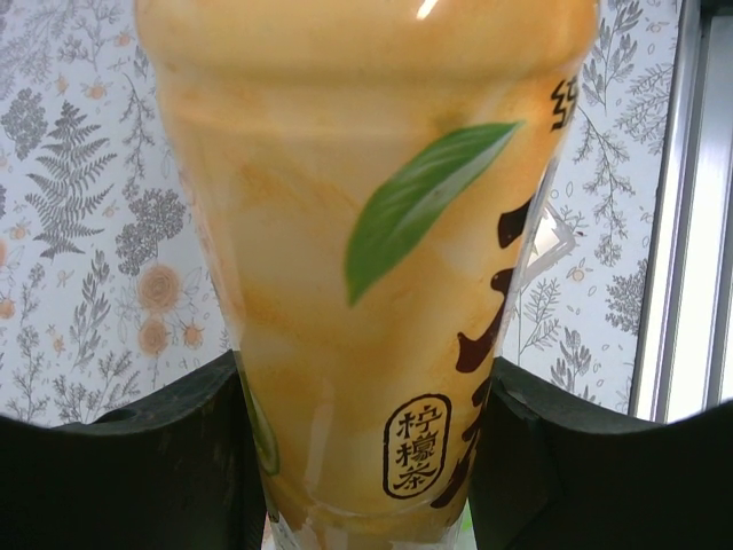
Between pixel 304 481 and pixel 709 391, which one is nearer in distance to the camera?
pixel 304 481

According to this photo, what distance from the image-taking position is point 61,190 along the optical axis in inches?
16.85

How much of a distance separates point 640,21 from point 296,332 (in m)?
0.404

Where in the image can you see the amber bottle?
(377, 285)

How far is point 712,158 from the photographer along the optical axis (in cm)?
31.5

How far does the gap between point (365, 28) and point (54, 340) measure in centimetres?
46.5

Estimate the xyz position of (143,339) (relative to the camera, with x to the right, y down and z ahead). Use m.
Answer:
(-0.190, 0.055, 0.388)

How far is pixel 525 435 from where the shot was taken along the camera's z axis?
0.075 metres

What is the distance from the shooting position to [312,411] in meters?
0.075

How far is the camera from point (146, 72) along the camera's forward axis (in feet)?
1.399

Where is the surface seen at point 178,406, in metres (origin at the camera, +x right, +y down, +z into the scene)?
(-0.032, 0.023, 0.078)

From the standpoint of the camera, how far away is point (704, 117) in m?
0.320

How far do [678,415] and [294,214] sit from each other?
0.342 meters

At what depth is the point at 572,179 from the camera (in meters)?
0.333

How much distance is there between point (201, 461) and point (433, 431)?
4.0 centimetres

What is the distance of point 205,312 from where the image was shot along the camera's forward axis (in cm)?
37.9

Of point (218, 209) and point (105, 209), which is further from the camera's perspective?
point (105, 209)
